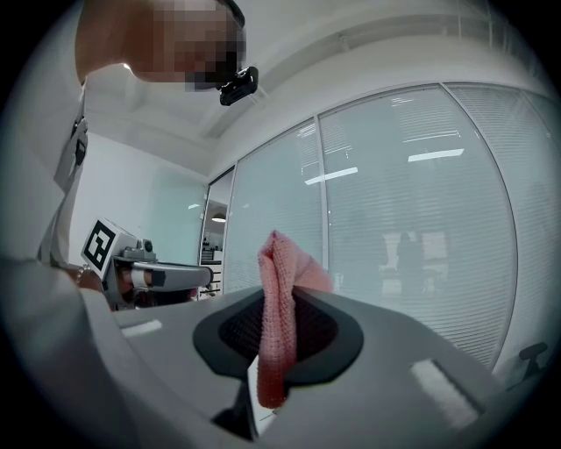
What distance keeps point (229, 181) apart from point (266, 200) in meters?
1.141

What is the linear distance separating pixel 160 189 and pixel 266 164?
1652 mm

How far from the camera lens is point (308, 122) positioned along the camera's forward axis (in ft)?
3.312

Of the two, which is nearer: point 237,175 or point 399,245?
point 399,245

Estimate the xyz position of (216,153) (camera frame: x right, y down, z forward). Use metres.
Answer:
(-1.310, -1.343, 2.325)

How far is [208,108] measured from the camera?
70.96 inches

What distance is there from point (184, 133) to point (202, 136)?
0.380 meters

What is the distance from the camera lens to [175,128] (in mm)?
1758

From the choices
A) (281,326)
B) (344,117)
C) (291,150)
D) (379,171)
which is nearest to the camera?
(281,326)

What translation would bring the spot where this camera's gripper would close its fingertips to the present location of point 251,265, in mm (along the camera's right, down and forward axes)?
(-252, 335, 972)

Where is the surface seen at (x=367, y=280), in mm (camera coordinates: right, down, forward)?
(423, 296, 547)

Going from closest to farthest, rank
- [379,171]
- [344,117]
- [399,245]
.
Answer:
1. [399,245]
2. [379,171]
3. [344,117]

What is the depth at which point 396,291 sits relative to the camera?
1.474ft

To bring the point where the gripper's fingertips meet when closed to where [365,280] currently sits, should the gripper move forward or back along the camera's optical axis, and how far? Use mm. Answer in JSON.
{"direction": "forward", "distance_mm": 448}

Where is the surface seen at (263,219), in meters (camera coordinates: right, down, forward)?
(-0.151, -0.002, 1.096)

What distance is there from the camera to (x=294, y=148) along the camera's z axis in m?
1.044

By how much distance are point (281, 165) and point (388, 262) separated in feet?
3.384

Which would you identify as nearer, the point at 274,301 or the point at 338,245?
the point at 274,301

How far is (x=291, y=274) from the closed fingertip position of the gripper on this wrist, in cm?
2.0

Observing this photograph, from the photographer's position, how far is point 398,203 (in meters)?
0.527

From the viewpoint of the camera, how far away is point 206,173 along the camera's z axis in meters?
2.243

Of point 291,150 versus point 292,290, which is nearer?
point 292,290

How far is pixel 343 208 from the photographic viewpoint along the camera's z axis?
0.707 meters

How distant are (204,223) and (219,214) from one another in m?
0.331

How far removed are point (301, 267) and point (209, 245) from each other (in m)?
2.449

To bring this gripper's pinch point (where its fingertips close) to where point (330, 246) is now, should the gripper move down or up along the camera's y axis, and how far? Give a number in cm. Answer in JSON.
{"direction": "down", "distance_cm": 9.7}

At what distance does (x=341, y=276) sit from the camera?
629 millimetres
